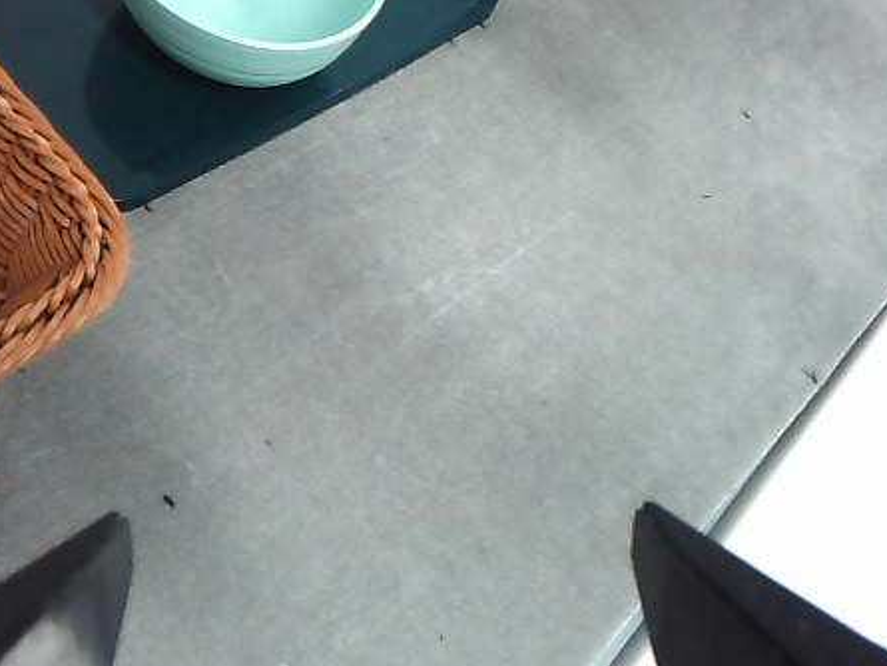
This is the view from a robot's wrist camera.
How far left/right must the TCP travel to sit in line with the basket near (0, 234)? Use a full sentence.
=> Laterally, the basket near (0, 234) lies away from the gripper tips by 137 millimeters to the left.
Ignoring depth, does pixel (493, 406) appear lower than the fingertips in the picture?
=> No.
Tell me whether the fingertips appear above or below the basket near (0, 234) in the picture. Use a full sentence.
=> In the picture, the fingertips are below the basket near (0, 234).
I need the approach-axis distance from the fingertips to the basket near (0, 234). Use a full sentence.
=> In the gripper's forward direction, the gap from the tips to the basket near (0, 234) measures 207 millimeters.
